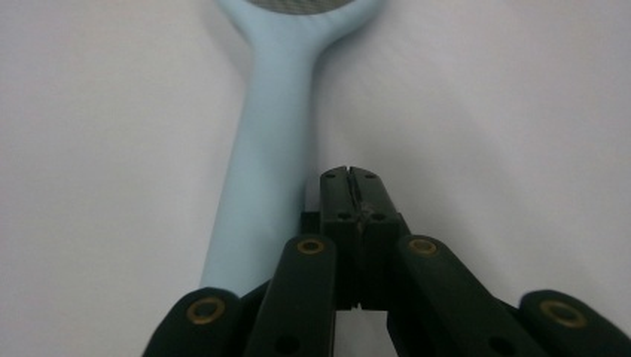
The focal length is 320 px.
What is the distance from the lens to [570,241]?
119 mm

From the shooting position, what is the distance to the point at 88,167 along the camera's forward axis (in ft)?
0.36

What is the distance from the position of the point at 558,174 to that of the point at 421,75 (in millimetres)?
66

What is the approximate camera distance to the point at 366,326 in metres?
0.10

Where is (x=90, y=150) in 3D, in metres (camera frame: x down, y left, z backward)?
(-0.009, 0.078, -0.111)

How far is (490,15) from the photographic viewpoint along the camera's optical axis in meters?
0.14

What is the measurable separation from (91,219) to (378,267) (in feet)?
0.31

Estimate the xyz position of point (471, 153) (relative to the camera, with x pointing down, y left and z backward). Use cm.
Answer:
(-0.9, -6.0, -12.3)

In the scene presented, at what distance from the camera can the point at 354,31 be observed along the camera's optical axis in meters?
0.13

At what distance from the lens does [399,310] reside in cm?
6.8

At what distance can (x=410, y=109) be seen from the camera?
125 millimetres

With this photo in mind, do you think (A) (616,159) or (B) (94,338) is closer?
(B) (94,338)

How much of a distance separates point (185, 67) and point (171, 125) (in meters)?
0.02

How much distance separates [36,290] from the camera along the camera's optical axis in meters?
0.10
